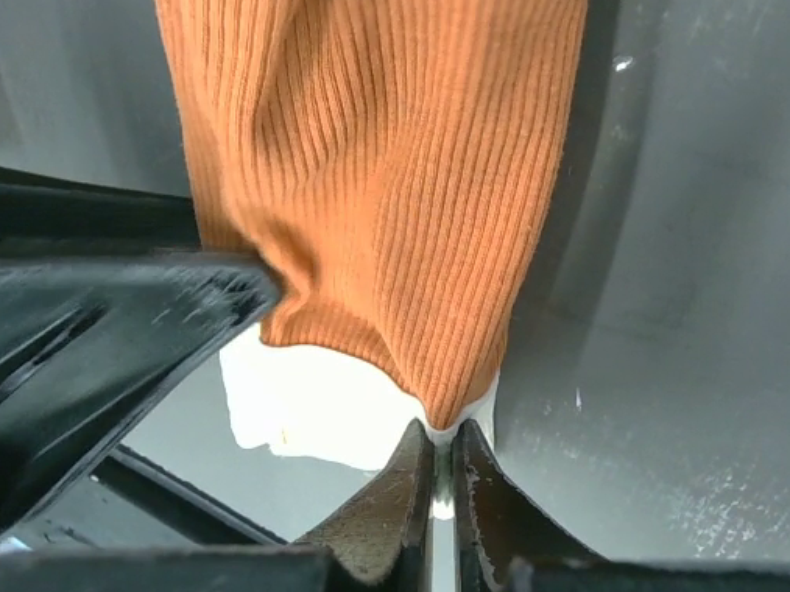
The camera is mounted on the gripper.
### Does aligning the hand with the orange cloth at (374,114) involve moving right?
No.

### Say the depth of the orange cloth at (374,114). (in inches) Roughly is fine. Spell it out.
Four inches.

